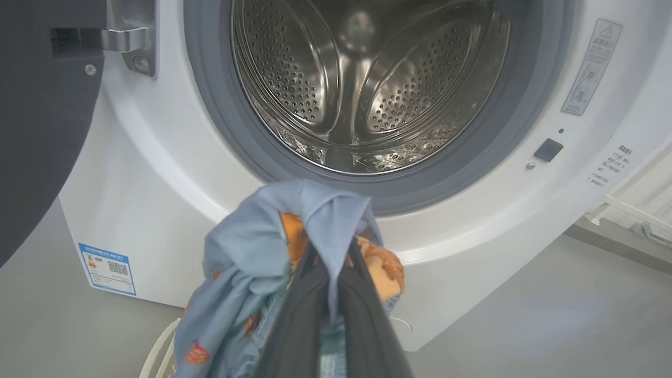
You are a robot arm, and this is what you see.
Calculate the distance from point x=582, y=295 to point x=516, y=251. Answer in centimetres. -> ~92.0 centimetres
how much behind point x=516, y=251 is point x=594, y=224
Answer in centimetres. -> It's 96.1 centimetres deeper.
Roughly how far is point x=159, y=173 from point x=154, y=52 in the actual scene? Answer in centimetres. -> Roughly 12.0 centimetres.
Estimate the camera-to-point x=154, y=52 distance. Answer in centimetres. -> Close to 22.6 centimetres.
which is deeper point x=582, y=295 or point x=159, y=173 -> Point x=582, y=295 is the more distant one.
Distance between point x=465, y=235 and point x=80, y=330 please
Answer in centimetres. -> Somewhere around 55.8 centimetres.
